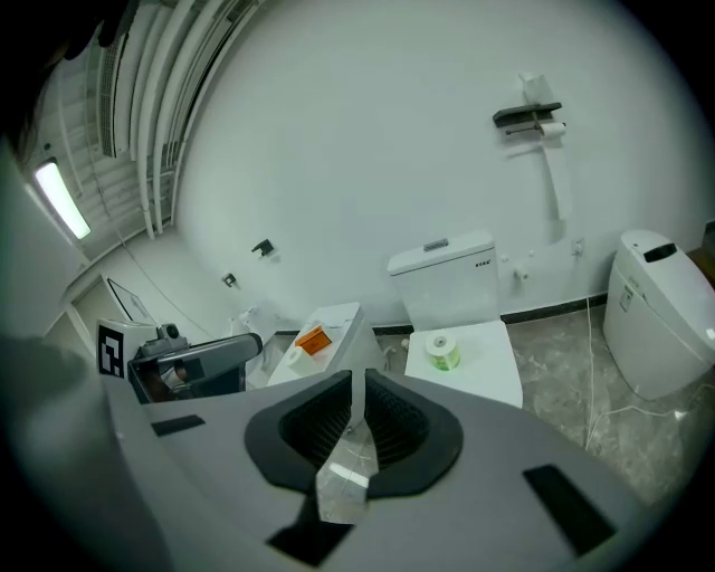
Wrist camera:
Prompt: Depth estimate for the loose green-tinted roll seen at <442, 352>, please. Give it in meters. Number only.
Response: 0.440

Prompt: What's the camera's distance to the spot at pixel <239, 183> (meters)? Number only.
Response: 1.050

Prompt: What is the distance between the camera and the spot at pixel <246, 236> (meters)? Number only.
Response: 1.362

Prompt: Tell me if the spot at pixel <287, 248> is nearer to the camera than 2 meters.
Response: Yes.

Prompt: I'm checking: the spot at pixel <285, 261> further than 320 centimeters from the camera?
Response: No.

